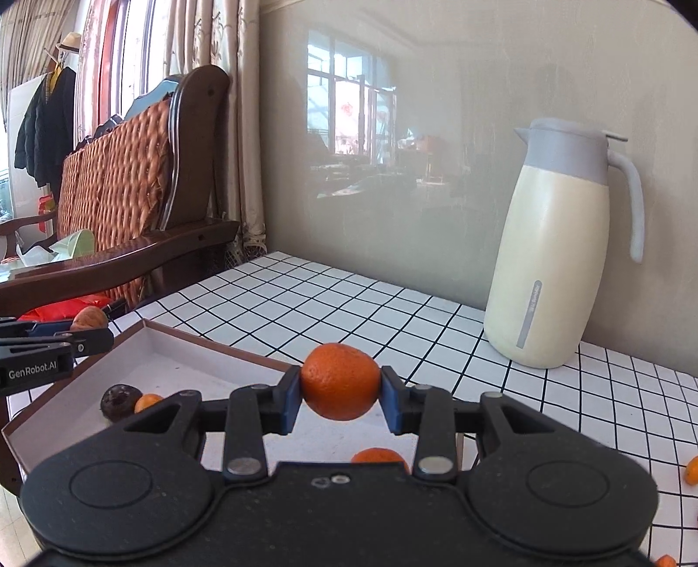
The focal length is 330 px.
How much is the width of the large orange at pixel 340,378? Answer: Approximately 32mm.
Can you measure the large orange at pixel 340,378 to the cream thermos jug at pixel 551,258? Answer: My estimate is 266mm.
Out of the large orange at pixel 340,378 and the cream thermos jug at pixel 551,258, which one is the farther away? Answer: Farther: the cream thermos jug
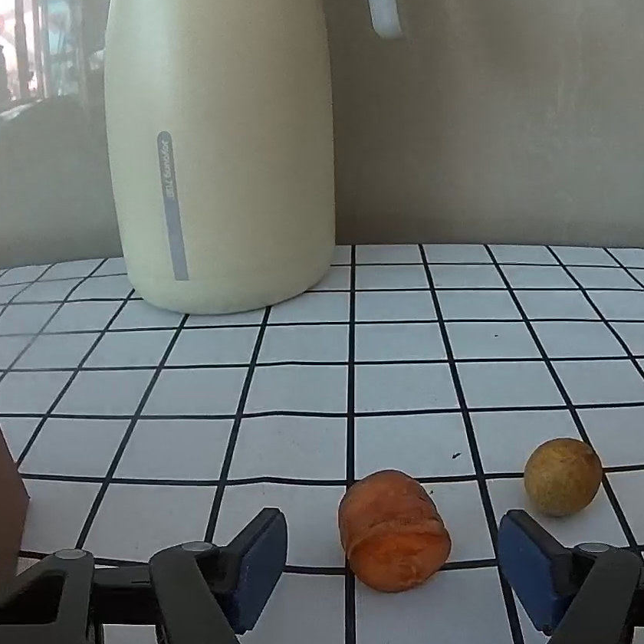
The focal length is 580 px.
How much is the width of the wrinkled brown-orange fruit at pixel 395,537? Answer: Approximately 28mm.
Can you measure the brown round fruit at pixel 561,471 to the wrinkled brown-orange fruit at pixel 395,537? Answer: My estimate is 60mm.
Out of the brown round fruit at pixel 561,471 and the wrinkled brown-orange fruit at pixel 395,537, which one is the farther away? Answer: Farther: the brown round fruit
